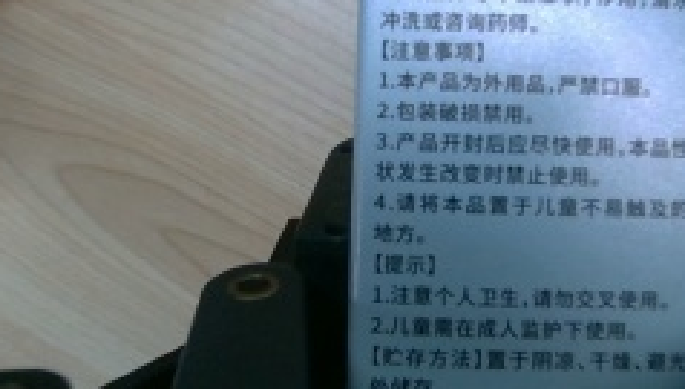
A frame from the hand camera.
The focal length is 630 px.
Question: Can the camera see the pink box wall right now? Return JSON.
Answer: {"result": false}

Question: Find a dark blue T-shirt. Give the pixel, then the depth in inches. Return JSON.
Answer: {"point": null, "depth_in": null}

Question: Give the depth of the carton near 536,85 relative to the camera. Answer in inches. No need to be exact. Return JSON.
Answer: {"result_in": 3}

